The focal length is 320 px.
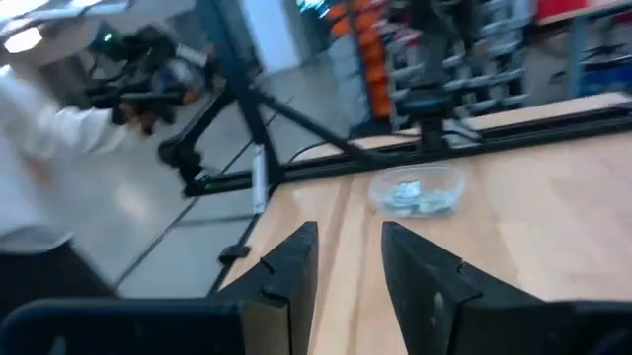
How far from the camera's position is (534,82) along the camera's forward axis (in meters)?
2.639

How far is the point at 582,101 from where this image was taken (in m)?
0.672

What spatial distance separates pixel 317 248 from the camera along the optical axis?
9.4 centimetres

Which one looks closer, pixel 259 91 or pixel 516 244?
pixel 516 244

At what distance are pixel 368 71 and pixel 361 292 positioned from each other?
2314 mm

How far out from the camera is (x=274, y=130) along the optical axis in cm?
70.2

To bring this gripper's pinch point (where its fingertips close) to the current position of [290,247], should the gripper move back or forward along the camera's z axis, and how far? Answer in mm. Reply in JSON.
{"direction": "back", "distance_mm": 26}

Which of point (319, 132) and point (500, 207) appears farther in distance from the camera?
point (319, 132)

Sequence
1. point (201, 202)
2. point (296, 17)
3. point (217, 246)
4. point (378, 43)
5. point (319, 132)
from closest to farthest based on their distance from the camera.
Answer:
point (217, 246) → point (319, 132) → point (201, 202) → point (378, 43) → point (296, 17)

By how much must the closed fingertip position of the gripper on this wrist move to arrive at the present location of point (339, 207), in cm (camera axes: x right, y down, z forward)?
(3.1, 3.4, 50.3)

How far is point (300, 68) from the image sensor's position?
498.6 cm

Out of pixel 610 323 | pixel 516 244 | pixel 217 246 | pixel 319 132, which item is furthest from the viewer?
pixel 319 132

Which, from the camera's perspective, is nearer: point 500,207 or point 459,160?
point 500,207

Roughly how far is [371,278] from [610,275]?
0.865ft

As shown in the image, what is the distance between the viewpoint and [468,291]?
6.1 centimetres

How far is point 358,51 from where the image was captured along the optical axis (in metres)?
2.429

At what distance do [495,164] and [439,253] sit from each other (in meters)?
0.591

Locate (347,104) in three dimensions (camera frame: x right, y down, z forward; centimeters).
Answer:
(25.9, -66.7, 280.9)

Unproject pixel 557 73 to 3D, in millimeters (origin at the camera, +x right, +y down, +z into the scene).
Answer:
(2000, -891, 2649)

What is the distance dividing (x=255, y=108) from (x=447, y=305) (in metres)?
0.655

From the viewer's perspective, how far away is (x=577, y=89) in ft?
7.229

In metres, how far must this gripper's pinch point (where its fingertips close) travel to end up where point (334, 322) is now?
0.329

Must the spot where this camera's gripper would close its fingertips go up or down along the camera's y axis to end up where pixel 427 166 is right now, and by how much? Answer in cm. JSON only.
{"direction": "up", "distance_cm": 4.6}

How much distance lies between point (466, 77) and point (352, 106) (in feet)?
3.244

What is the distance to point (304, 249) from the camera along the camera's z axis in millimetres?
81

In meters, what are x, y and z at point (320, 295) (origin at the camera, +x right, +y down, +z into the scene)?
(0.004, 0.159, 0.440)

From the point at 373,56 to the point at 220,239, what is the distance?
84.55 inches
